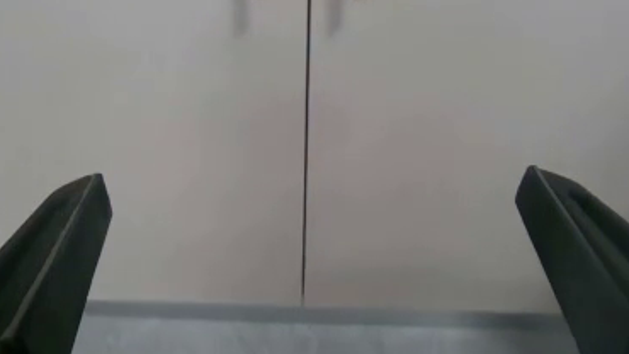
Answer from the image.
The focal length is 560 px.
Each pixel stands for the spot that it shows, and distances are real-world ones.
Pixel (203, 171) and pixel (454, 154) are 10.1 in apart.
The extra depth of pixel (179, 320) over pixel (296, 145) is 11.3 in.
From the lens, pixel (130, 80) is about 19.9 in away.
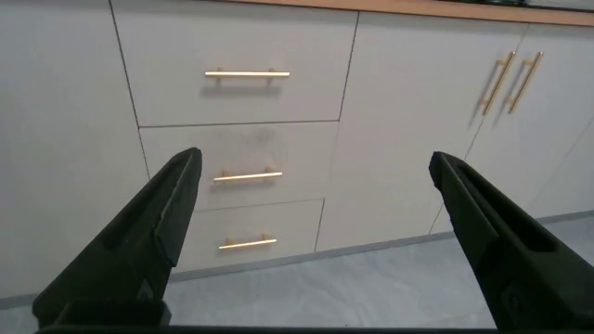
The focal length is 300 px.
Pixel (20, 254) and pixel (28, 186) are 8.2 in apart.
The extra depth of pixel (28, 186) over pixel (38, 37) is 5.4 in.
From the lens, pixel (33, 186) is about 22.0 in away.
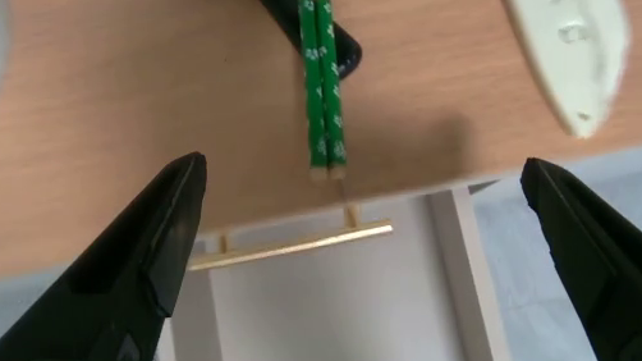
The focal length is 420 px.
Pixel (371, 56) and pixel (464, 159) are 2.4 in apart.
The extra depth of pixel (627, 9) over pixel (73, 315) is 4.2 in.
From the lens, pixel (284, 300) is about 22.4 in away.
